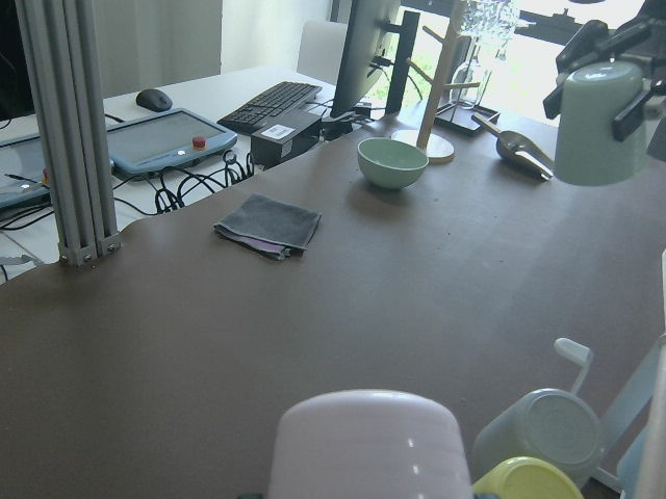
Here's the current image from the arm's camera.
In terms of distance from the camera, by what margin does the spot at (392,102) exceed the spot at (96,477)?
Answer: Along the optical axis, the spot at (392,102) is offset behind the spot at (96,477) by 89.4 cm.
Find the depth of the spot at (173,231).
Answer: Seen from the camera, the spot at (173,231) lies at a depth of 69.1 cm.
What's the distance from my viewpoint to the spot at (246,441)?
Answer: The depth at the spot at (246,441) is 44.0 cm.
